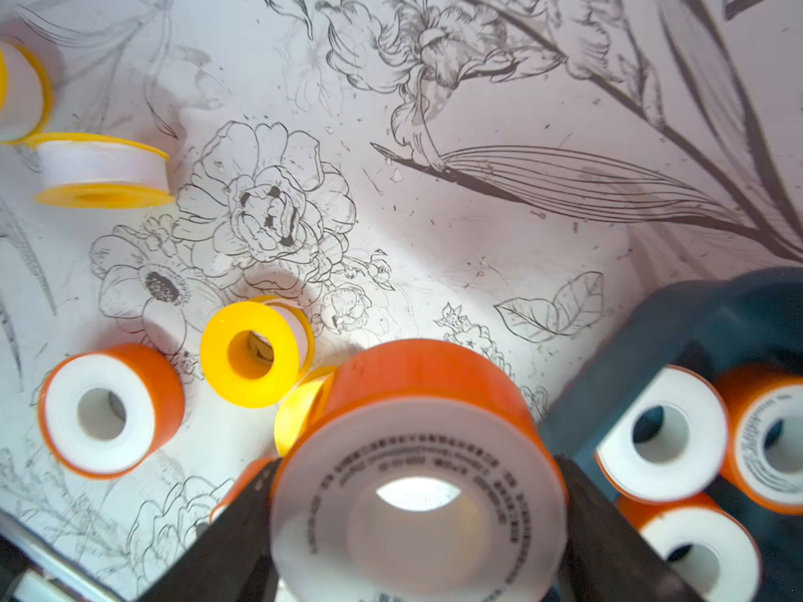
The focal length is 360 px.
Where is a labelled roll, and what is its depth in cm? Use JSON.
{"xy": [111, 396], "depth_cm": 22.7}
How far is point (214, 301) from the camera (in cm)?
22.8
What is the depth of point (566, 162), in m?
0.212
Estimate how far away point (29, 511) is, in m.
0.243
